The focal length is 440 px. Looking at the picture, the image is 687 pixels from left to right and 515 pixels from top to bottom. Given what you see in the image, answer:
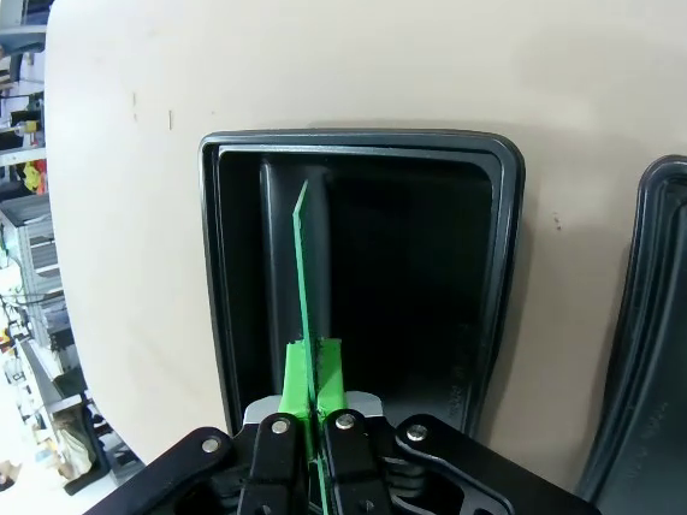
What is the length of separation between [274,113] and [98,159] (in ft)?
0.799

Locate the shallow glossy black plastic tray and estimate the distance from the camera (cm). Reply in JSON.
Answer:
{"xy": [361, 140], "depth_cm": 13.1}

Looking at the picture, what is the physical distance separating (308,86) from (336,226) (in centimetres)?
6.2

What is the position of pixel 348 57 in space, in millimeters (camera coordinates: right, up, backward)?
(2, 80, -162)

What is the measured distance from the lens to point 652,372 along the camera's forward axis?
0.110m

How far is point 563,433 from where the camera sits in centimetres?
13.8

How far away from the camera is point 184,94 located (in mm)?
236

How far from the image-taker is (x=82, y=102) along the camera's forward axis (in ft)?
1.153

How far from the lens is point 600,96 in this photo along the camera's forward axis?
0.357 feet

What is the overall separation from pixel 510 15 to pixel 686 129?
0.066 m

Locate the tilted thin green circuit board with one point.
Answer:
(303, 273)

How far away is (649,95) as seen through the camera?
0.325 ft

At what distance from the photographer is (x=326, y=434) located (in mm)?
99

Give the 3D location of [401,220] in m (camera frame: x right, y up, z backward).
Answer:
(0.021, 0.014, -0.161)

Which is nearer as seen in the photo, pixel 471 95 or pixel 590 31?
pixel 590 31

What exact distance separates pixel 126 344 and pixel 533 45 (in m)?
0.414

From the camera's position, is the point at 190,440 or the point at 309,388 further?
the point at 309,388

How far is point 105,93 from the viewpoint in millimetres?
313

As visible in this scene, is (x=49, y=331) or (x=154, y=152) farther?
(x=49, y=331)
